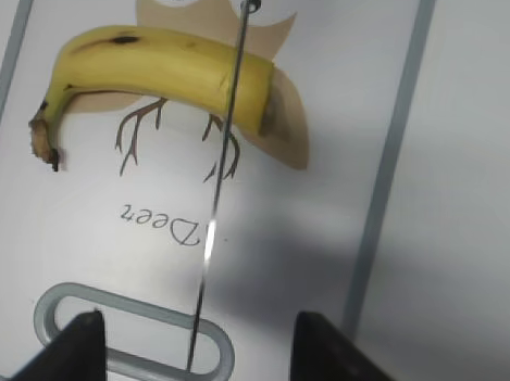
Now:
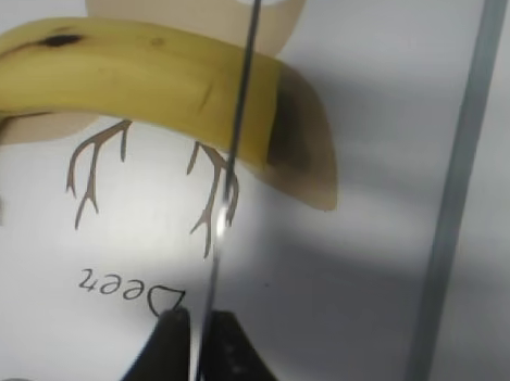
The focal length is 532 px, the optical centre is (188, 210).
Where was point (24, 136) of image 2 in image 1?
[87, 107]
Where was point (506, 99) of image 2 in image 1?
[425, 99]
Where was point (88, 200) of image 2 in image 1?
[131, 155]
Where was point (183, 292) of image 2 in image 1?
[196, 224]
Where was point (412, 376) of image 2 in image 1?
[352, 287]
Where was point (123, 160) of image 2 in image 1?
[157, 128]
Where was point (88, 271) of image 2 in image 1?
[128, 206]
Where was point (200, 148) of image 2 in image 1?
[213, 122]
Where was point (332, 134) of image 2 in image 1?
[305, 116]
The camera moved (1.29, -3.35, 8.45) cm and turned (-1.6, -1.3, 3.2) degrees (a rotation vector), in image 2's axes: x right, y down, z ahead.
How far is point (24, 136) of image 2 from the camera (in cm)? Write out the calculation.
In image 1: (87, 107)
Lens distortion: small
Corrected for the turn = (87, 107) rotated by (1.6, 1.3, -3.2) degrees = (93, 97)
Shift in x = 93 − 24 = 69 px
Pixels from centre = 93 − 188 = -95 px
Depth = (focal length × move right − pixels from centre × move ahead) ÷ shift = (532 × 1.29 − (-95) × 8.45) ÷ 69 = (686.28 − (-802.75)) ÷ 69 = 1489.03 ÷ 69 = 21.6 cm
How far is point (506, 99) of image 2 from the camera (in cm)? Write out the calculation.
In image 1: (425, 99)
Lens distortion: small
Corrected for the turn = (425, 99) rotated by (1.6, 1.3, -3.2) degrees = (434, 69)
Shift in x = 434 − 506 = -72 px
Pixels from centre = 434 − 188 = 246 px
Depth = (focal length × move right − pixels from centre × move ahead) ÷ shift = (532 × 1.29 − 246 × 8.45) ÷ (-72) = (686.28 − 2078.7) ÷ (-72) = -1392.42 ÷ (-72) = 19.3 cm
